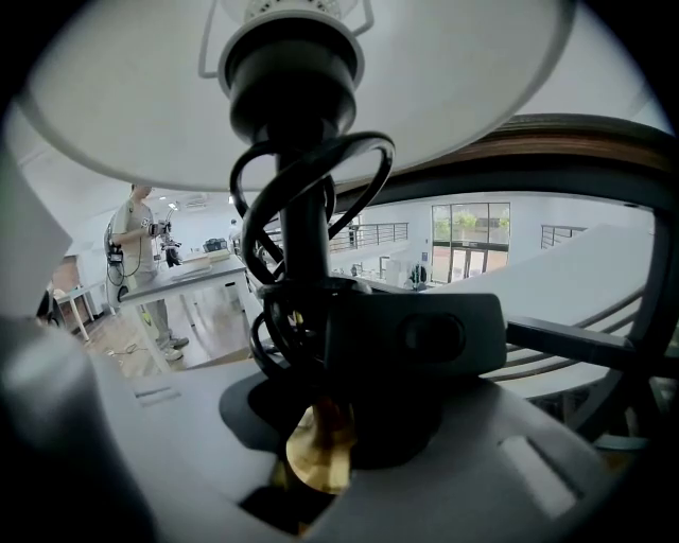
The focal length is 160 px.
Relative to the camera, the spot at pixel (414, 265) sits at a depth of 711cm.
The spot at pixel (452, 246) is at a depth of 605cm.
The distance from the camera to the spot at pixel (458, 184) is 14cm.
